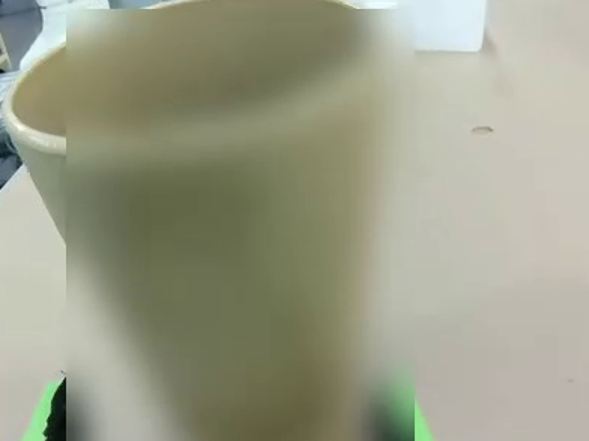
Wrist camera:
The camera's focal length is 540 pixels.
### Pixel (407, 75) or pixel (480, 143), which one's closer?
pixel (480, 143)

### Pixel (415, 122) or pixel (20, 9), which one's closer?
pixel (415, 122)

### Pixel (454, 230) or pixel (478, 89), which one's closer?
pixel (454, 230)

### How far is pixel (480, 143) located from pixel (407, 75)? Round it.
approximately 4 inches

